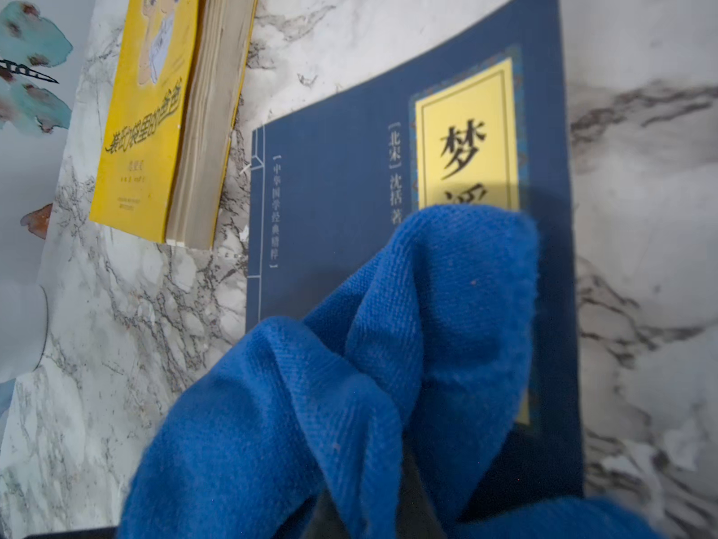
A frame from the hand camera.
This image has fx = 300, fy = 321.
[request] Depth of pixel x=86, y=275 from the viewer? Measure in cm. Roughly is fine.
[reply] 28 cm
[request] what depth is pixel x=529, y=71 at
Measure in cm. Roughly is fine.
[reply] 8 cm
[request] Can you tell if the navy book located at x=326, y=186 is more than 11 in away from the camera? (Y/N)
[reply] N
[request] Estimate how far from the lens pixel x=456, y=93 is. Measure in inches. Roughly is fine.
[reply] 4 in
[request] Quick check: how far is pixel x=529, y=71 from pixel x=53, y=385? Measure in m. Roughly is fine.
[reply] 0.43 m
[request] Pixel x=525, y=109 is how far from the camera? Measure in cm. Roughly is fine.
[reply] 8 cm
